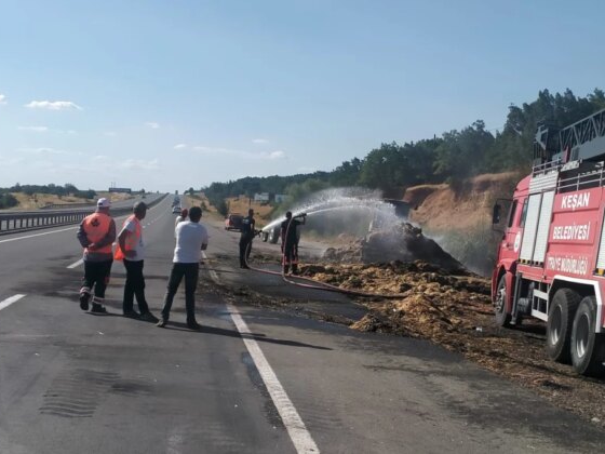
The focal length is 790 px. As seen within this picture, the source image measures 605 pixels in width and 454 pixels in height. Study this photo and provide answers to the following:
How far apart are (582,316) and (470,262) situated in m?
27.2

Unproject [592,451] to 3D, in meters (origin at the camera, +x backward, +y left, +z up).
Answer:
(-6.57, -2.44, -1.89)

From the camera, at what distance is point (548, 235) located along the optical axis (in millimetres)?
12991

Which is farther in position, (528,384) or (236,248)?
(236,248)

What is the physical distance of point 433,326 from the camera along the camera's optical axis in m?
13.7

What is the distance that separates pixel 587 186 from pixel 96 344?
7417mm

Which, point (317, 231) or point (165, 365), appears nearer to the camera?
point (165, 365)

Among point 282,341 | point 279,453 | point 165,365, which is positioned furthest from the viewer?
point 282,341

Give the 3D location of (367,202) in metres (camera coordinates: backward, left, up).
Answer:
(-42.09, -3.49, 1.30)

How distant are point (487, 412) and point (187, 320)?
5578 millimetres

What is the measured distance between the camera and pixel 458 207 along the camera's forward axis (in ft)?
253

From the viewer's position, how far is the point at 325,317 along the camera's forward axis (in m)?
14.6

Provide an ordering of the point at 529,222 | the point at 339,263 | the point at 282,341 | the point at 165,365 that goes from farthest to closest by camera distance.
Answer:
1. the point at 339,263
2. the point at 529,222
3. the point at 282,341
4. the point at 165,365

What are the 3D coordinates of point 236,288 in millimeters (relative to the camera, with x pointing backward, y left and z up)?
(-18962, 1585, -1458)

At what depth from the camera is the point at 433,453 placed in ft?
20.3

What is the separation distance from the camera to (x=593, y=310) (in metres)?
9.95

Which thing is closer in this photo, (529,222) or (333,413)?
(333,413)

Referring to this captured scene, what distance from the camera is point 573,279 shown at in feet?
36.0

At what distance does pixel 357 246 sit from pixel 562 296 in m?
20.7

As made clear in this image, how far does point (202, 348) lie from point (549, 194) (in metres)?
6.84

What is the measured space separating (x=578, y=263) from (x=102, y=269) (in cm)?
732

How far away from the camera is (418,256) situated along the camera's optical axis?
31.3 metres

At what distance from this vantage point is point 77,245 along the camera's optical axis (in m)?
30.4
